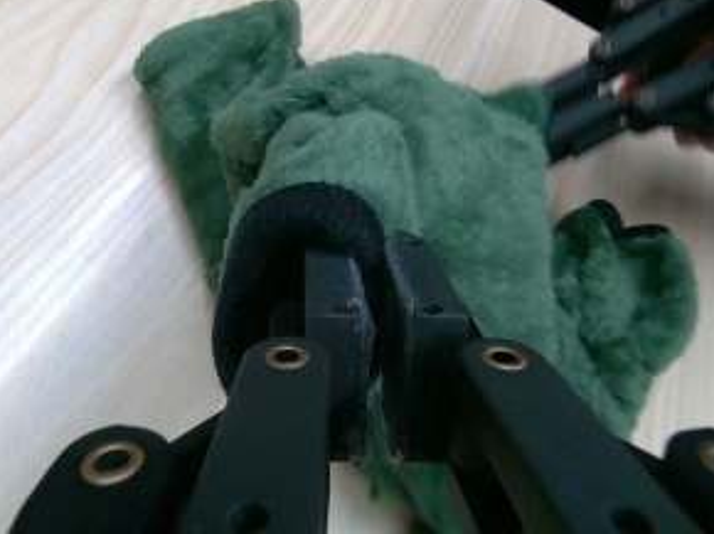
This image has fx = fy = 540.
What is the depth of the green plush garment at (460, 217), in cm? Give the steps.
Physical size: about 24.0 cm
Endpoints: (152, 106), (696, 302)
Apparent size = sqrt((696 - 152)^2 + (302 - 106)^2) = 578 px
Depth = focal length * physical size / apparent size = 540 * 24.0 / 578 = 22.4 cm
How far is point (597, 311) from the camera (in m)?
0.22
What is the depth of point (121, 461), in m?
0.06
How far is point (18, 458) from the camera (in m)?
0.15
